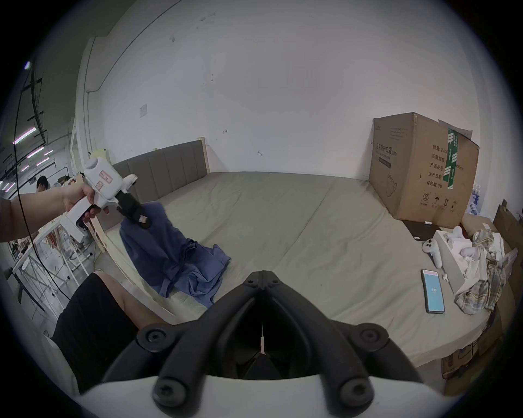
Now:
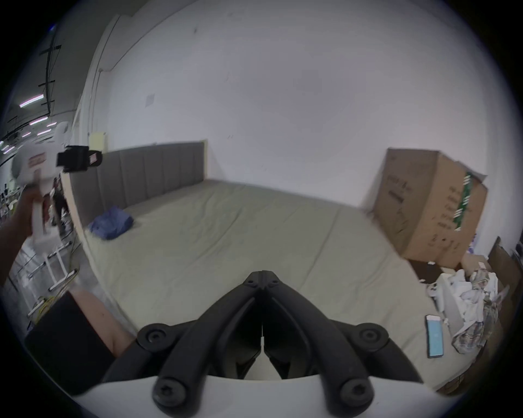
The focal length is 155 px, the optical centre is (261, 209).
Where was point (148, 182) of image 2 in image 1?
[157, 184]
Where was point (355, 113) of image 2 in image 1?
[336, 90]
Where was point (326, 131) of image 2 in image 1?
[311, 111]
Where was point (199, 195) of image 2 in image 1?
[204, 187]
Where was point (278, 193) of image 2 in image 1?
[276, 175]
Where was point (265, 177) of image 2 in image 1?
[262, 162]
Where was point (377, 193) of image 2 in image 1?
[370, 162]
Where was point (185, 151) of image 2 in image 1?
[185, 151]
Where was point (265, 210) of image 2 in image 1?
[263, 190]
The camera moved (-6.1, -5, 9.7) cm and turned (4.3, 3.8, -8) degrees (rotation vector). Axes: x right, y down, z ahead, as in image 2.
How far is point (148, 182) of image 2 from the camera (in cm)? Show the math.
Match in image 1: (157, 184)
Lens distortion: too large to triangulate
Depth ≈ 85.0 cm
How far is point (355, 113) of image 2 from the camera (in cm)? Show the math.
Match in image 1: (336, 90)
Lens distortion: too large to triangulate
Depth ≈ 83.3 cm
